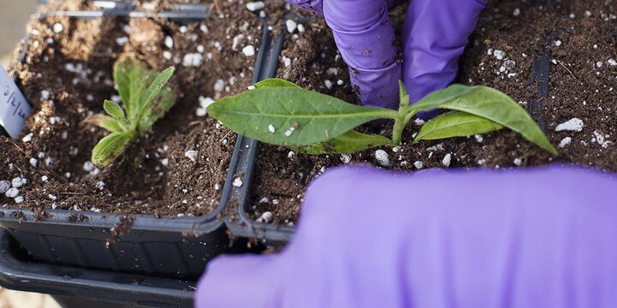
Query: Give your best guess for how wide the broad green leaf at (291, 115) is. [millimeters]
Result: 17
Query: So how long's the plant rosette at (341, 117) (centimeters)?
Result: 10.2
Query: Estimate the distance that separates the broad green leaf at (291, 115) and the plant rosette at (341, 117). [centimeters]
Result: 1.5
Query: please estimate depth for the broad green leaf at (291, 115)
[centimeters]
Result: 29.2
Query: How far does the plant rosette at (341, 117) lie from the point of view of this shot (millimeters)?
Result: 289
